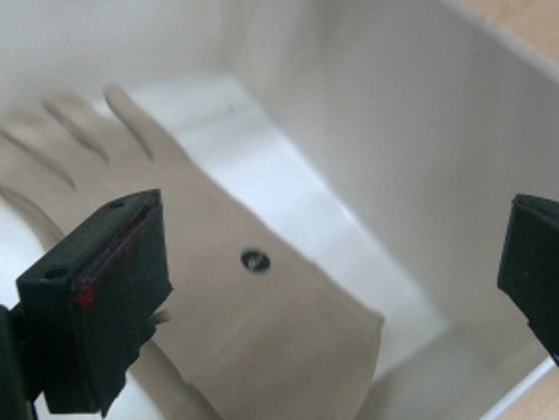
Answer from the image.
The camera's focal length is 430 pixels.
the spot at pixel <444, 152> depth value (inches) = 7.2
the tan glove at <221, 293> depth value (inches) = 7.7
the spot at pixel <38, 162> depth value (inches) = 8.8
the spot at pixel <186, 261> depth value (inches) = 7.9
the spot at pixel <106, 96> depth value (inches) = 10.1
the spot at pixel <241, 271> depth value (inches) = 8.1
